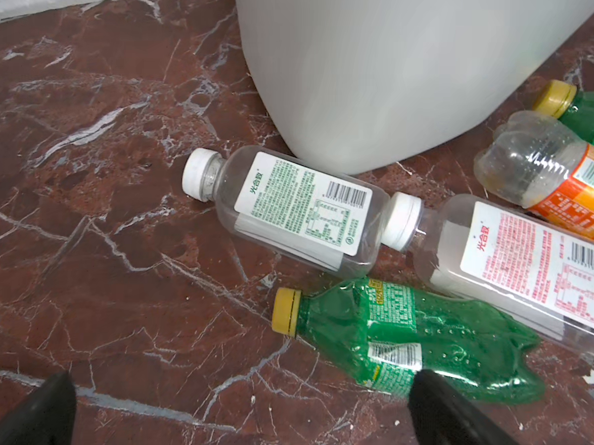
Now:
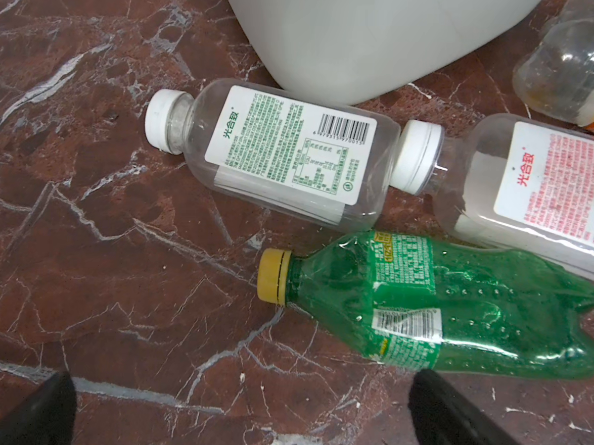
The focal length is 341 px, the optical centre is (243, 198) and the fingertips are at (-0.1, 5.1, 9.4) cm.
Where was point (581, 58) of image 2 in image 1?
[521, 158]
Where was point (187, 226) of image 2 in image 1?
[209, 264]
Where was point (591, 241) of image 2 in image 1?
[531, 296]
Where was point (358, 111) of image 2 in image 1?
[357, 181]
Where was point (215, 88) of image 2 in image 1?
[243, 152]
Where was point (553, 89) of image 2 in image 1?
[503, 178]
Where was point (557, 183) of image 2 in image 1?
[505, 250]
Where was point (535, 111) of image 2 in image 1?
[490, 193]
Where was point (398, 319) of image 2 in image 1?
[388, 350]
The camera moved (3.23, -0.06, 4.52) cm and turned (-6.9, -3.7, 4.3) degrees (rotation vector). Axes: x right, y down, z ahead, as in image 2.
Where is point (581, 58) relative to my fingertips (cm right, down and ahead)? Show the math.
Same point in image 1: (521, 158)
Lens distortion: small, but non-square pixels can throw off triangulation
Depth by eye ≈ 17.8 cm
Right of the camera ≈ 17.7 cm
Down from the camera ≈ -6.9 cm
Offset = (right, down, depth) - fingertips = (17.7, -6.9, 17.8) - (-0.1, 5.1, 9.4) = (17.8, -12.0, 8.4) cm
Between the fingers? no
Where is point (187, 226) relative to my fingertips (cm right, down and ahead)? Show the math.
Same point in image 1: (209, 264)
Lens distortion: small
With the camera's turn undone = (209, 264) rotated by (6.9, 3.7, -4.3) degrees = (235, 224)
Shift in x = 235 - 187 = 48 px
Pixels from centre = 235 - 243 = -8 px
Depth = (focal length × move right - pixels from centre × move ahead) / shift = (341 × 3.23 - (-8) × 4.52) / 48 = (1101.43 - (-36.16)) / 48 = 1137.59 / 48 = 23.7 cm
Right of the camera ≈ -3.9 cm
Down from the camera ≈ 1.8 cm
Offset = (right, down, depth) - fingertips = (-3.9, 1.8, 23.7) - (-0.1, 5.1, 9.4) = (-3.8, -3.3, 14.3) cm
Between the fingers? no
